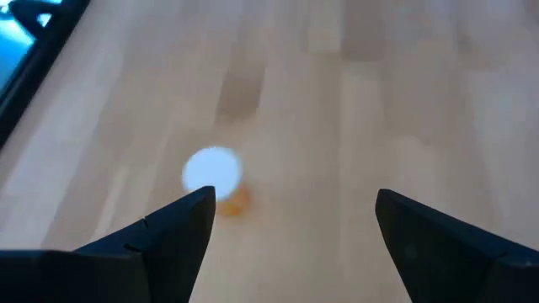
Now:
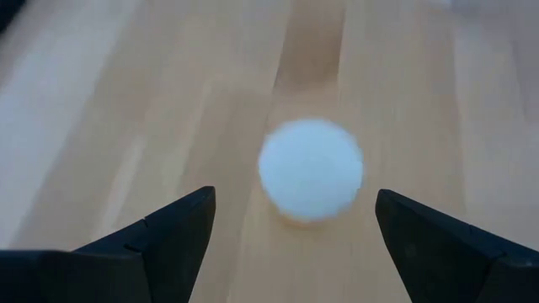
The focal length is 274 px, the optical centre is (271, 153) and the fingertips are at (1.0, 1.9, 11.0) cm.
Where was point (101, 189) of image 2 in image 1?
[96, 208]
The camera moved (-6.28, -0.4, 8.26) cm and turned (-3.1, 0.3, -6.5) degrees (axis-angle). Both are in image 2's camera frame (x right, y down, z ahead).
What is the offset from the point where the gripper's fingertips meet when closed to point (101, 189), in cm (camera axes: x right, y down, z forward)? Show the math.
Match in image 1: (96, 208)
Lens distortion: small, but the shift is too small to rely on once the turn is undone
Depth ≈ 18.8 cm
Right of the camera = (x − centre x) × depth / focal length = (101 − 271) × 18.8 / 274 = -11.7 cm
Down from the camera = (y − centre y) × depth / focal length = (189 − 153) × 18.8 / 274 = 2.5 cm
Offset = (right, down, depth) − fingertips = (-11.7, 2.5, 18.8) − (1.0, 1.9, 11.0) = (-12.7, 0.6, 7.8) cm
Would closing now pinch that exact spot? no
